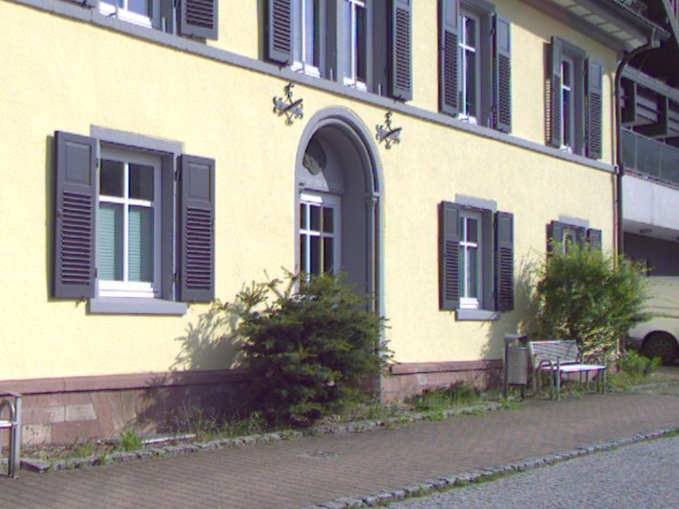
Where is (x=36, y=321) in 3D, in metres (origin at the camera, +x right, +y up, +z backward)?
(-2.82, -0.61, -8.41)

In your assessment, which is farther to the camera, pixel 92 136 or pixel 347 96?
pixel 347 96

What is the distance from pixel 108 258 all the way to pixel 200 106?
6.73ft

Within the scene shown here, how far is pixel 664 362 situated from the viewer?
22856mm

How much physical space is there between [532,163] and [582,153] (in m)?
2.04

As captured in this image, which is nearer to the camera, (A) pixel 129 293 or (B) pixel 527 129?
(A) pixel 129 293

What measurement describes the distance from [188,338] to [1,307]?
8.29 ft

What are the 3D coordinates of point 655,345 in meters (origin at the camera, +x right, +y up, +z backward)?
(6.83, -2.01, -23.22)

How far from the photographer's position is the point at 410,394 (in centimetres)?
1364

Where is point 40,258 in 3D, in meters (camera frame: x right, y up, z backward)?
(-2.80, -0.02, -8.51)

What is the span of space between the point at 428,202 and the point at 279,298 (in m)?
4.43

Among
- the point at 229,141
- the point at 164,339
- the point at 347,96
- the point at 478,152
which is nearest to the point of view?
the point at 164,339

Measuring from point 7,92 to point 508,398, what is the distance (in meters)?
8.09

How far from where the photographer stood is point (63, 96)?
8798 millimetres

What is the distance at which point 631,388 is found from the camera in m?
16.2

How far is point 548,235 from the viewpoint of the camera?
17.7m

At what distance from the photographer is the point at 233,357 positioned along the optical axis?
422 inches

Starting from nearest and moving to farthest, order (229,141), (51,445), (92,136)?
(51,445) < (92,136) < (229,141)

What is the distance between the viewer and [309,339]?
10.1 meters

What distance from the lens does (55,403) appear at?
8488mm

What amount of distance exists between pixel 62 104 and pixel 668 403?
940cm

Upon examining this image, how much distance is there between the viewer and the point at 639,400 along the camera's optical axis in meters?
14.3

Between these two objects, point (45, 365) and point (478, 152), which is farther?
point (478, 152)
